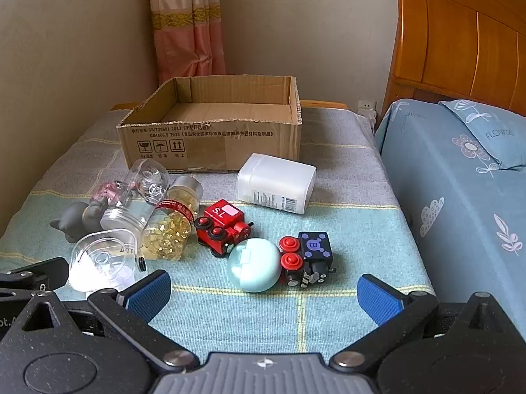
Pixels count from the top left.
[request] With sorted(objs, key=lambda o: o.x), would the wooden headboard @ x=470, y=39 appear after or before a detection at the image's centre column? Format: JSON
[reply] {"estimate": "after"}
[request] Hit the wooden headboard @ x=470, y=39 sideways toward the farthest side edge of the frame. Which way is that, left or right? Format: JSON
[reply] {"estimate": "left"}
